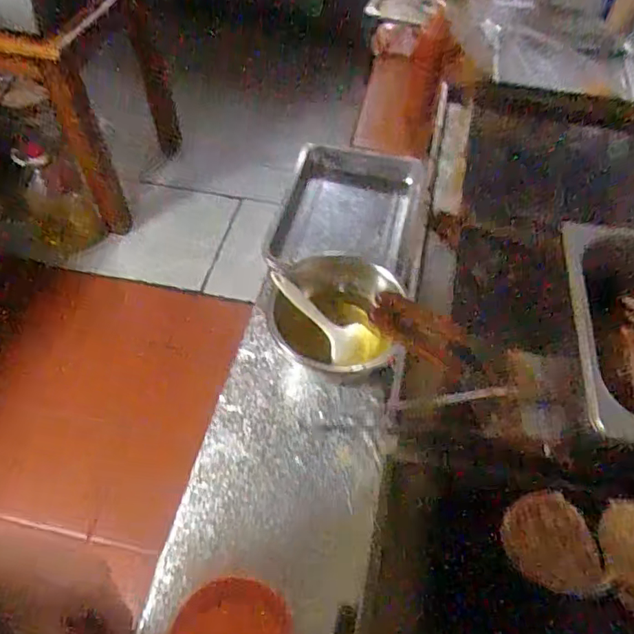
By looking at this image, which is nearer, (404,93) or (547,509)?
(547,509)

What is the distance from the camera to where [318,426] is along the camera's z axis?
774mm

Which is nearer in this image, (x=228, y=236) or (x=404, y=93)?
(x=404, y=93)

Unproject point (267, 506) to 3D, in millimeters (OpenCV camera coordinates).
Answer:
(-68, 258, 711)

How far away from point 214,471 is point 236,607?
17.3cm

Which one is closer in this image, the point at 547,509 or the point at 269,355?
the point at 547,509

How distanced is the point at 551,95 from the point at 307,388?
24.06 inches

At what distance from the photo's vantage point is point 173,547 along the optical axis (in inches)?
26.69

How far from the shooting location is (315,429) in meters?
0.772

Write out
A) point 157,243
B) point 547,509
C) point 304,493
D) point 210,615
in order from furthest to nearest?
point 157,243 → point 304,493 → point 210,615 → point 547,509

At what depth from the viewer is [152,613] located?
0.637 m

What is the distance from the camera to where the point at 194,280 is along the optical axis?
207.6cm

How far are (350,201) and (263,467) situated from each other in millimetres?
534

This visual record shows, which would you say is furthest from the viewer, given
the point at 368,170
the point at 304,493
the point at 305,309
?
the point at 368,170

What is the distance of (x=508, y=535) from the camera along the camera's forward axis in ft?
1.857

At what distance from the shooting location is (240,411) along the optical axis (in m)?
0.784

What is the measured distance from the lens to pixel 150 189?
1.973m

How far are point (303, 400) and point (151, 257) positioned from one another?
55.79 inches

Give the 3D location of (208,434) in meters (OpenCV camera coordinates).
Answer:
(-0.158, 0.172, 0.763)

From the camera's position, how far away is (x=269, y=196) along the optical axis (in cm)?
187.7

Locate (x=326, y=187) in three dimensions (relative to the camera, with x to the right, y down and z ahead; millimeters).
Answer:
(19, -262, 1055)

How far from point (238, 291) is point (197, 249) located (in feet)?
0.812

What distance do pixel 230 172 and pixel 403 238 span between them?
98.7cm
